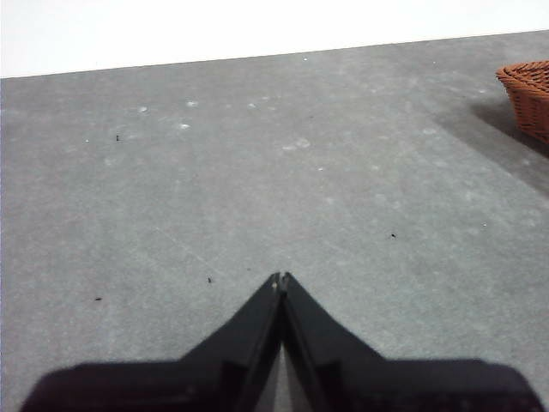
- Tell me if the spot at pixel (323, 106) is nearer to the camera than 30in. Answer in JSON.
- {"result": true}
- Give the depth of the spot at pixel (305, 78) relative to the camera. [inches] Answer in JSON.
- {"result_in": 24.5}
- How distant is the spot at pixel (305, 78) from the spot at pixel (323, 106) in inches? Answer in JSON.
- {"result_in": 4.6}
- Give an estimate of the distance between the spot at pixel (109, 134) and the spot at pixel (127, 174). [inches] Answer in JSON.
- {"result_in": 4.1}
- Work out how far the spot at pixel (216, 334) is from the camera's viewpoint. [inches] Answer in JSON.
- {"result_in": 3.5}
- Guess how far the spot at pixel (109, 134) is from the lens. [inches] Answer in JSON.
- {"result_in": 18.2}
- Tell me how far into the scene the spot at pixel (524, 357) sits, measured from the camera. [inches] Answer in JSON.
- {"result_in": 8.9}
